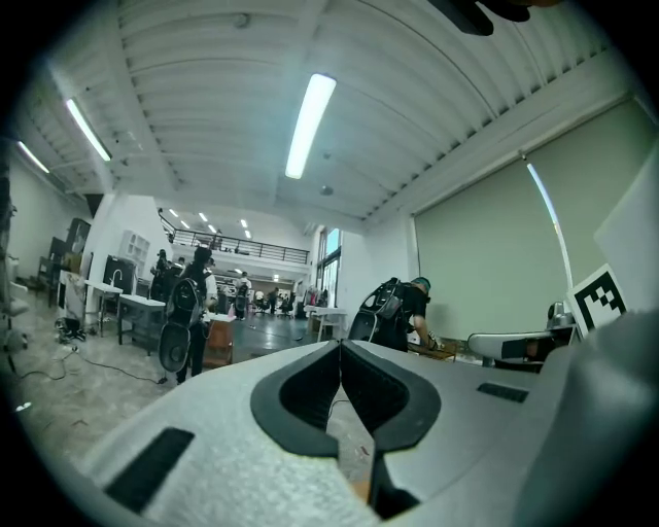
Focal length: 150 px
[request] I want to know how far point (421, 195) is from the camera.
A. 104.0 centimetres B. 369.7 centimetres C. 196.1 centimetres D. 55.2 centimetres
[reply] C. 196.1 centimetres
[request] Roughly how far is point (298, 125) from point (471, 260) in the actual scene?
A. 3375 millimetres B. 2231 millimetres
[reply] B. 2231 millimetres
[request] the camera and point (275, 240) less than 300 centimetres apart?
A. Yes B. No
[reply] B. No
